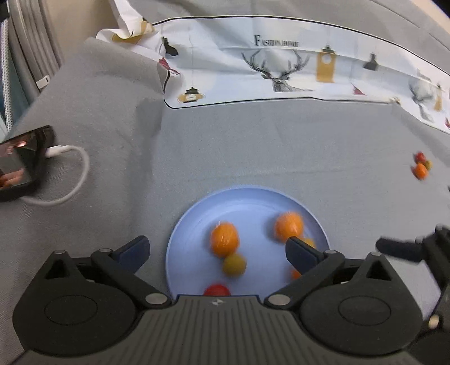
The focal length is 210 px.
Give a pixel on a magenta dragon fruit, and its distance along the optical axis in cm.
Not found.
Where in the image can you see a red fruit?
(216, 290)
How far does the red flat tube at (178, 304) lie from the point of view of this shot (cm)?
Not in frame.
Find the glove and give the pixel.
Can't see any glove.
